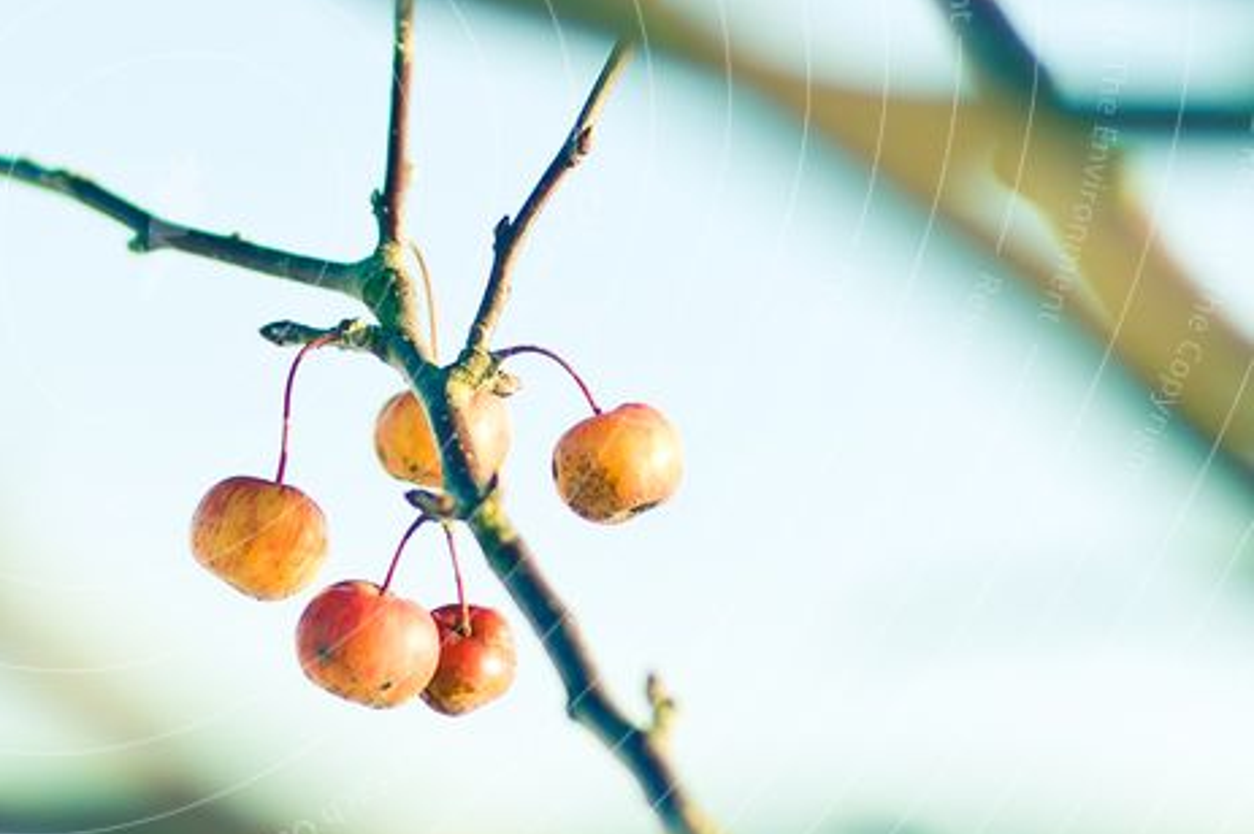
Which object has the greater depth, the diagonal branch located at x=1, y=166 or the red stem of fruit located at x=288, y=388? I think the red stem of fruit.
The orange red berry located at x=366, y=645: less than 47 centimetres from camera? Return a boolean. true
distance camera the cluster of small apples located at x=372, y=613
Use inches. It's 13.6 inches away.
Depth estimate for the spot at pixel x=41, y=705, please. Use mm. Estimated at 432 millimetres.
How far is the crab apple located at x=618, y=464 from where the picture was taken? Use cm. It's 35.1 centimetres away.
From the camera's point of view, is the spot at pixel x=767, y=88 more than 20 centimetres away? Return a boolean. true
